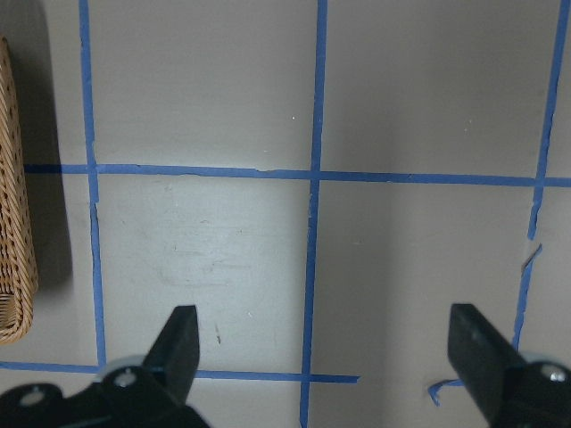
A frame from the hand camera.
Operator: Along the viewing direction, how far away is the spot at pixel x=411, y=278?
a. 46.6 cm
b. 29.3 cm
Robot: a.
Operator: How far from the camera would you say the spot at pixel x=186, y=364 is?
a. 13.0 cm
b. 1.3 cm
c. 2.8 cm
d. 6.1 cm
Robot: a.
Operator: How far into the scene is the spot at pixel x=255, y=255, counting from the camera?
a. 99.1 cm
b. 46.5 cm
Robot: b.
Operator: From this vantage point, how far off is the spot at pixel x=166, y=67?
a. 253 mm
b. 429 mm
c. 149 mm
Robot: b.
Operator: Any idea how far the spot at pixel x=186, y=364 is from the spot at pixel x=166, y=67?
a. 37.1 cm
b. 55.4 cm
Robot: a.
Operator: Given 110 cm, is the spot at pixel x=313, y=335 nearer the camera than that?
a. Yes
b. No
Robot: a.
